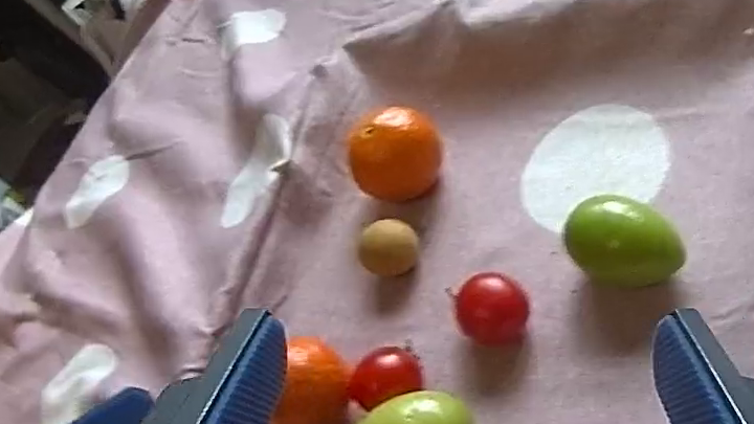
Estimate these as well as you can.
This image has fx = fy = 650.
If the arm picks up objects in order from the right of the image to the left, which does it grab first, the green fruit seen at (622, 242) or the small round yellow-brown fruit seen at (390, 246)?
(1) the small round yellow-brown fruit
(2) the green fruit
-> (2) the green fruit
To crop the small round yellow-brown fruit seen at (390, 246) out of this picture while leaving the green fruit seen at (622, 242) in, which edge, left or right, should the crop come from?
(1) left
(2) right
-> (1) left
